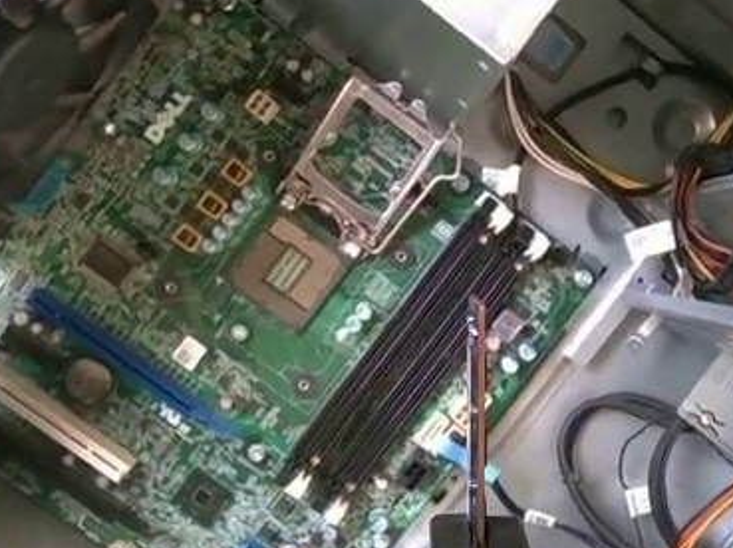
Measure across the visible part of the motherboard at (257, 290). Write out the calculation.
Actual size ≈ 24.6 cm
Opposite edges: (85, 532), (396, 98)
Size in pixels = √((396 - 85)² + (532 - 98)²) = 534 px
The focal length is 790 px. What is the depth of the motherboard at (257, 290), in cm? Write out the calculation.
Depth = focal length · actual size / size in pixels = 790 · 24.6 / 534 = 36.4 cm
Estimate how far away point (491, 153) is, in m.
0.37
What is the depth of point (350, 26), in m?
0.30
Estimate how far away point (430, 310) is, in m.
0.36
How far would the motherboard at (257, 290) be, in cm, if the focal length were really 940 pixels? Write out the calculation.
Depth = focal length · actual size / size in pixels = 940 · 24.6 / 534 = 43.3 cm
